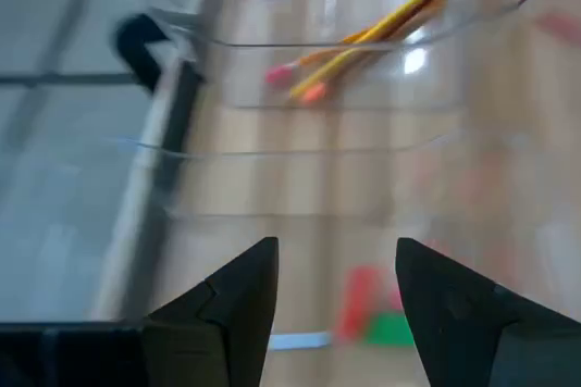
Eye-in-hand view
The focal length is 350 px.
**Question:** Say the green eraser at (387, 328) is blown leftward. Does it drift toward the edge or the middle of the image? Answer in JSON.
**Answer:** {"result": "the middle"}

**Question:** Should the operator aim the camera further right or left to frame the green eraser at (387, 328) in the middle? Answer in JSON.
**Answer:** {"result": "right"}

